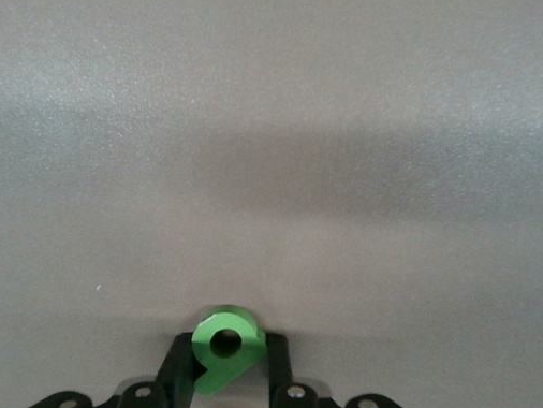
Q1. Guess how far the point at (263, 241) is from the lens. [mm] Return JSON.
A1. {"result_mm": 150}

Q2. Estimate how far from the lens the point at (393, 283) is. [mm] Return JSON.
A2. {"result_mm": 152}

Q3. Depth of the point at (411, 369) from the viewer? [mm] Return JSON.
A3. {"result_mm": 157}

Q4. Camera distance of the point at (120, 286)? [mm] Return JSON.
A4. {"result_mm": 153}

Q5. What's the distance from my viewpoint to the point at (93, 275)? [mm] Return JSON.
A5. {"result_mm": 152}

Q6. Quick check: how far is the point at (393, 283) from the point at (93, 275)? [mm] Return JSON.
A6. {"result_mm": 111}

